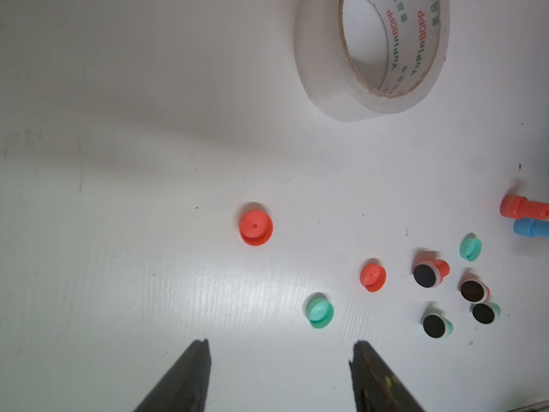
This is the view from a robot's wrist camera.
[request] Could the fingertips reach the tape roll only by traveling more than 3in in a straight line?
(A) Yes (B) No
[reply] A
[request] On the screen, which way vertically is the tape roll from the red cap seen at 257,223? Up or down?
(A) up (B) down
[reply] A
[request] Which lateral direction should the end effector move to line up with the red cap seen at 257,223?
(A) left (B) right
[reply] A
